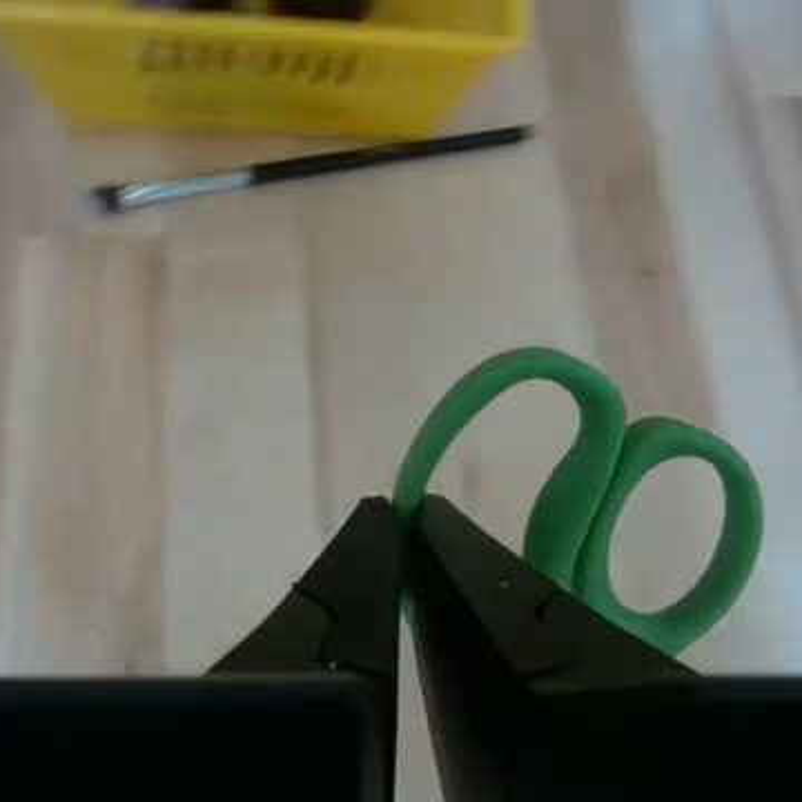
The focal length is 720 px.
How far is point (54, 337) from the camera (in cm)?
21.6
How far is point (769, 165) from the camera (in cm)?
27.4
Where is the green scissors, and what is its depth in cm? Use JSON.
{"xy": [618, 453], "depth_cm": 10.8}
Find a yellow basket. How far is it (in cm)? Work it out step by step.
Pixel: (132, 65)
Opposite edges: (23, 69), (484, 69)
Apparent span = 484 − 23 = 461 px
True span ≈ 13.3 cm
Depth = focal length × true span ÷ apparent span = 720 × 13.3 ÷ 461 = 20.8 cm
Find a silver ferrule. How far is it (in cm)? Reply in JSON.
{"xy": [139, 197], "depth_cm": 23.4}
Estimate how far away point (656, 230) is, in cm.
25.8
